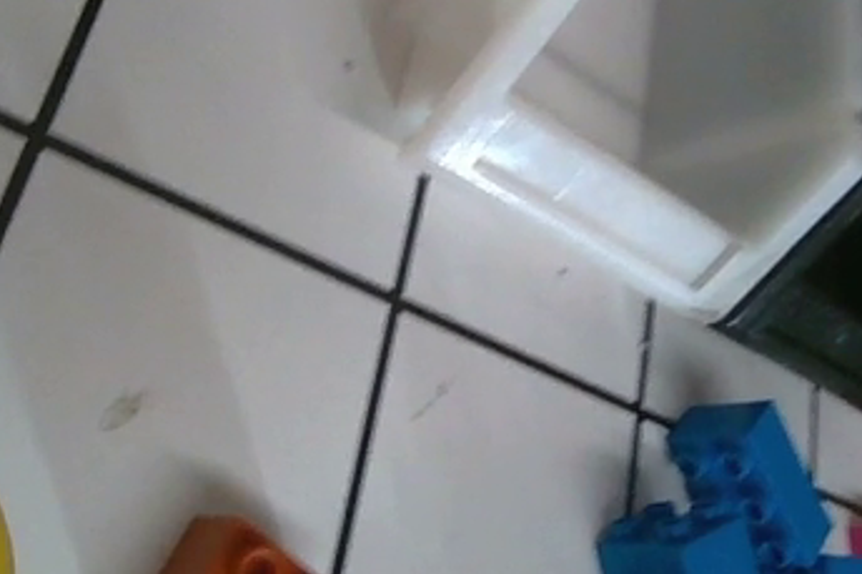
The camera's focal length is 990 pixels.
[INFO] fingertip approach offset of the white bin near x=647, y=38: 10.8 inches
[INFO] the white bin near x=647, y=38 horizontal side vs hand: right
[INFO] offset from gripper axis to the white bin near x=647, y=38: right by 2.8 inches, then down by 1.8 inches
